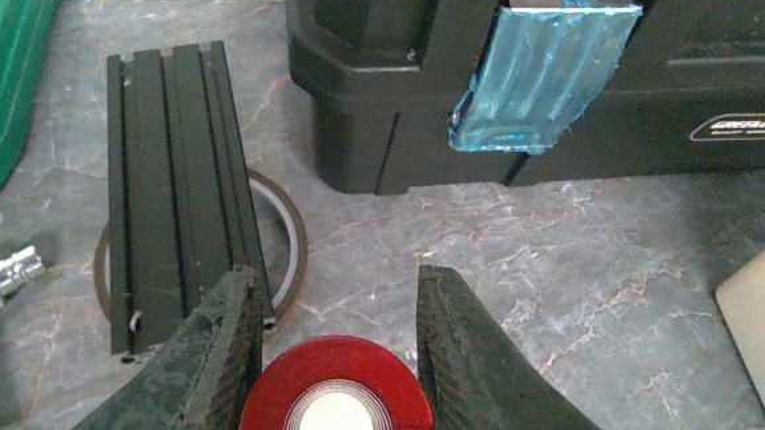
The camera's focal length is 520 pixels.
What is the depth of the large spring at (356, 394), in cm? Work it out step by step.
True size ~ 2.6 cm
Edge pixels: (250, 394), (425, 394)
Size in the image = 425 - 250 = 175 px
Distance = focal length * true size / size in the image = 520 * 2.6 / 175 = 7.7 cm
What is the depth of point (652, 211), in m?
0.278
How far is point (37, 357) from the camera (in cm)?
21.7
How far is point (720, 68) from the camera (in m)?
0.180
